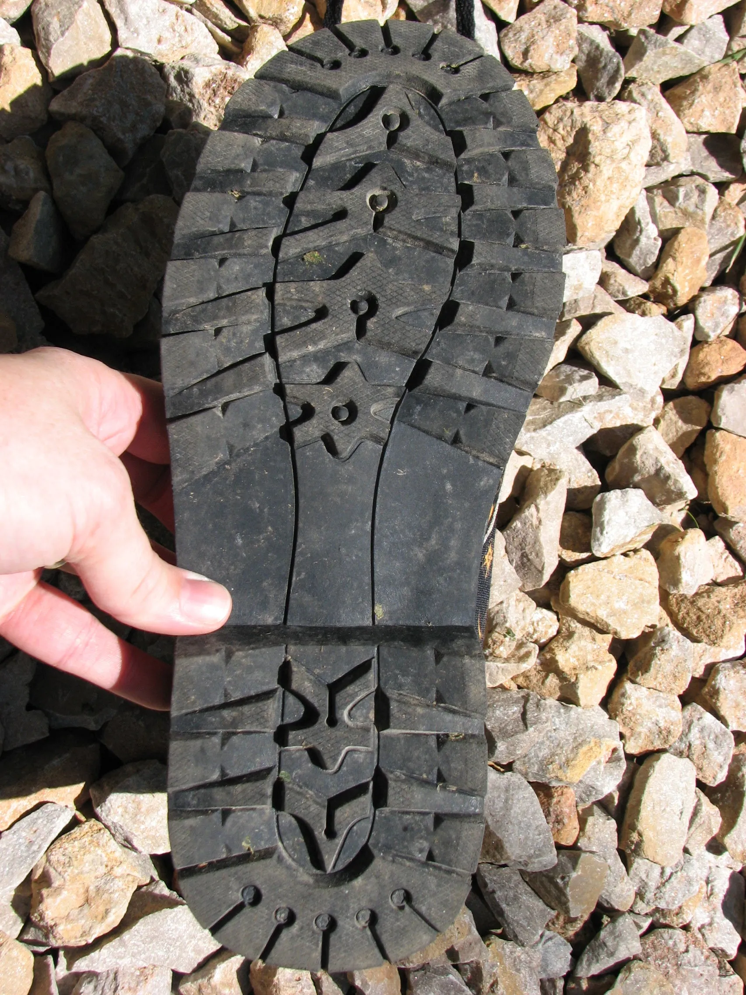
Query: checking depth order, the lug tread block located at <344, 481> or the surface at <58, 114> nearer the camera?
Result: The lug tread block located at <344, 481>.
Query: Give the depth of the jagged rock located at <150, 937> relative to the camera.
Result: 47.6 cm.
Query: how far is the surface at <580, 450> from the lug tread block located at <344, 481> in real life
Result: 15.1 cm.
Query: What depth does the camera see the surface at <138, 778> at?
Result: 48.8 cm.
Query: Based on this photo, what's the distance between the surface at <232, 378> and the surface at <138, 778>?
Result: 14.7 cm.
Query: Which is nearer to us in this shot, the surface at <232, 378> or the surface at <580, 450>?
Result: The surface at <232, 378>.
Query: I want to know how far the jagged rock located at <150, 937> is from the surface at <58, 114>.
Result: 30.1 cm.
